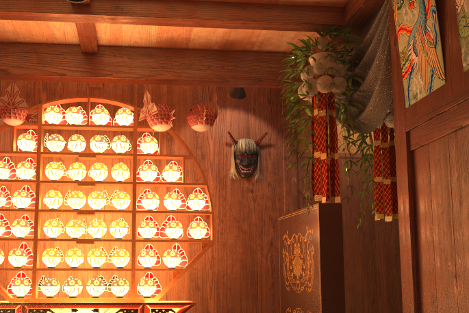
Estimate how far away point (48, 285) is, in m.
4.463
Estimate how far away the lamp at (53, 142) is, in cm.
469.2
